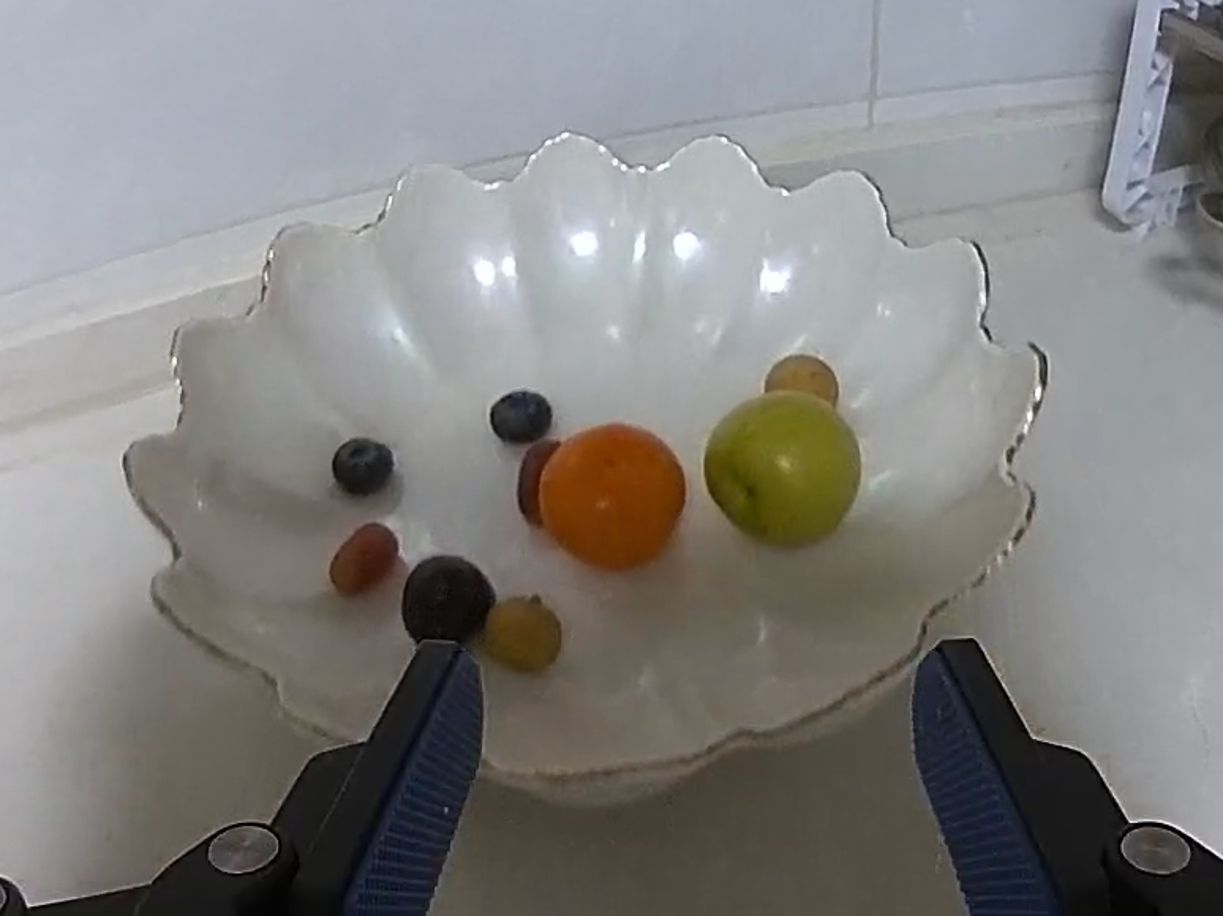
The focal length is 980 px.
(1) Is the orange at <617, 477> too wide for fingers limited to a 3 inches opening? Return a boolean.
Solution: False
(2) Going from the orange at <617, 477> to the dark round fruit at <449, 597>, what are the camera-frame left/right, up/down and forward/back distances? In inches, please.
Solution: left by 1.9, down by 1.4, back by 0.7
